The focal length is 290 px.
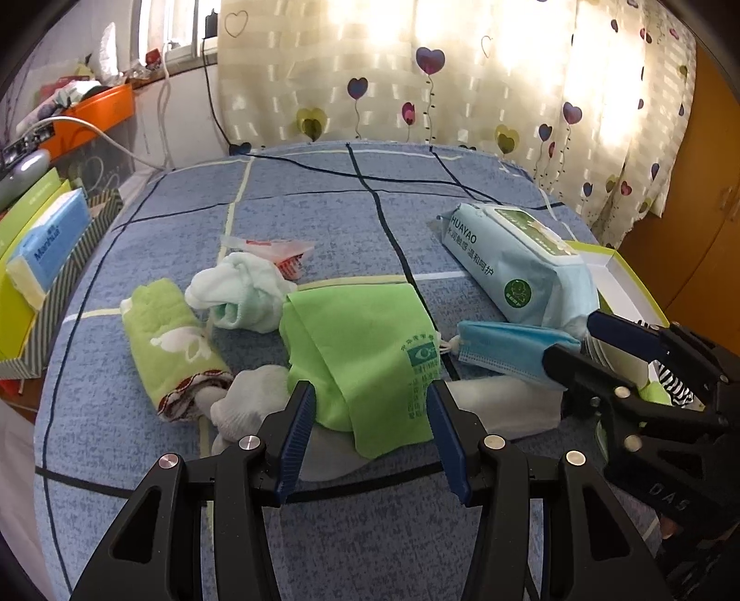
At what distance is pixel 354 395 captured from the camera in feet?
0.391

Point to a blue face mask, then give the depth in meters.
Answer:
[509, 347], 0.161 meters

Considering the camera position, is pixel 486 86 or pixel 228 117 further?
pixel 486 86

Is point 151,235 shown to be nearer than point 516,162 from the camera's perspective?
Yes

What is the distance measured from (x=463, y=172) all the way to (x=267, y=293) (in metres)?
0.433

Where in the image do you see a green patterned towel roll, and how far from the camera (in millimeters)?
(171,342), 145 millimeters

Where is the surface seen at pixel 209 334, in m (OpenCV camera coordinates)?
(-0.117, 0.015, 0.186)

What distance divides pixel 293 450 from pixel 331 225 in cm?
24.7

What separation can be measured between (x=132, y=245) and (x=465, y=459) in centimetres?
35.8

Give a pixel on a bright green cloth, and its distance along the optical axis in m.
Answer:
[366,352], 0.136 m

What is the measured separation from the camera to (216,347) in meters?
0.181

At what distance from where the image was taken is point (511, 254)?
208 millimetres

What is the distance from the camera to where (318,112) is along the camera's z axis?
414 millimetres

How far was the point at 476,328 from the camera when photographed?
0.177m

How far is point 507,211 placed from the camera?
9.34 inches

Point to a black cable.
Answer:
(370, 178)

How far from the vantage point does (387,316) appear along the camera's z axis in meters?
0.148

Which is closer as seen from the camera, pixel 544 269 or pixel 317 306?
pixel 317 306

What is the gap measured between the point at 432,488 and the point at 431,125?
2.111ft

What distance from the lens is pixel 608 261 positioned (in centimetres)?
31.9

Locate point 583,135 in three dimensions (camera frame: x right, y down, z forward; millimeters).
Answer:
(590, -493, 498)
